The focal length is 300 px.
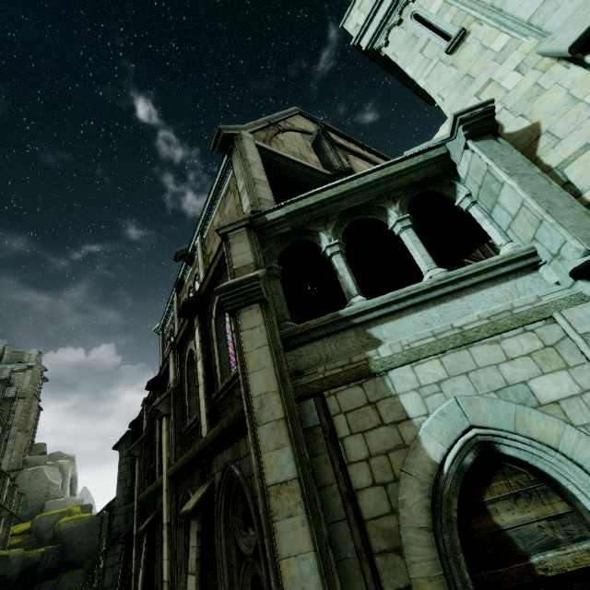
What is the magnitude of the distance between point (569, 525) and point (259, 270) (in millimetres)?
4797

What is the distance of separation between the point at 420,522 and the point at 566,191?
472 cm

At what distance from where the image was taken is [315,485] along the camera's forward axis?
340 centimetres

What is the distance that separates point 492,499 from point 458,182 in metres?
5.08

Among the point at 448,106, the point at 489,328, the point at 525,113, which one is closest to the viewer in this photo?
the point at 489,328

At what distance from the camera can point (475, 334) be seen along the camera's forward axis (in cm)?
396

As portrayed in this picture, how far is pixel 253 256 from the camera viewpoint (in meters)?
5.48

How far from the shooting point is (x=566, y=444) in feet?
10.4

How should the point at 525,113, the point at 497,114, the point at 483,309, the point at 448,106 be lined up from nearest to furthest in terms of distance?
the point at 483,309
the point at 525,113
the point at 497,114
the point at 448,106

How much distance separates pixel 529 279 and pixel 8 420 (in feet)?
188

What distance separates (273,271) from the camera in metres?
5.72

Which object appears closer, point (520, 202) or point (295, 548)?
point (295, 548)

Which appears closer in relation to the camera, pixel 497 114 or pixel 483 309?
pixel 483 309

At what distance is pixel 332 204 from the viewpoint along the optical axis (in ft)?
19.3

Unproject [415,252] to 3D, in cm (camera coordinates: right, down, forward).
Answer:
(214, -76, 525)

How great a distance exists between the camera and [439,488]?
10.5 feet

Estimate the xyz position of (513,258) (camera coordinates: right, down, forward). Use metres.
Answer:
(3.27, -0.54, 4.41)

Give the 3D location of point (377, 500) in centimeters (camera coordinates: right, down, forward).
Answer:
(94, 234, 336)

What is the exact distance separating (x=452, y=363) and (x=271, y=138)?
10.7m

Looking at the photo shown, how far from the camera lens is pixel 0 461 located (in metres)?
22.6

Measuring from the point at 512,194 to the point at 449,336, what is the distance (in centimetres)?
246

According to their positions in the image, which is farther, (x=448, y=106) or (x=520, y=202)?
(x=448, y=106)

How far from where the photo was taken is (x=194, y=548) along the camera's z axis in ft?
15.8
